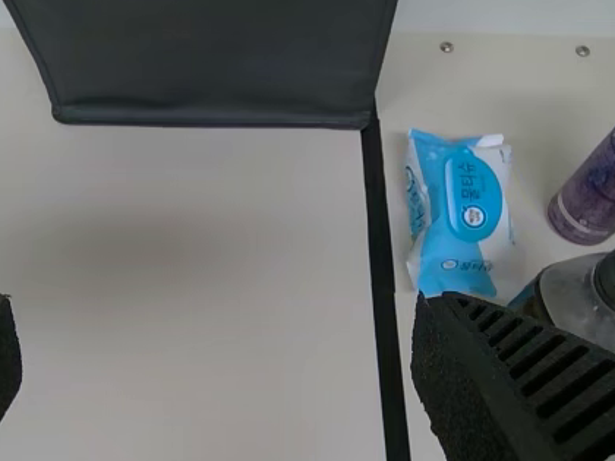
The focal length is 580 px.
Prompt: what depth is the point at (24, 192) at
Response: 0.493 metres

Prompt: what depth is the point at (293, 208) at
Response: 0.510 metres

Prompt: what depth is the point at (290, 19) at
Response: 0.447 metres

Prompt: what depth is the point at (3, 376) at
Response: 0.100 metres

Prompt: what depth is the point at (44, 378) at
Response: 0.416 metres

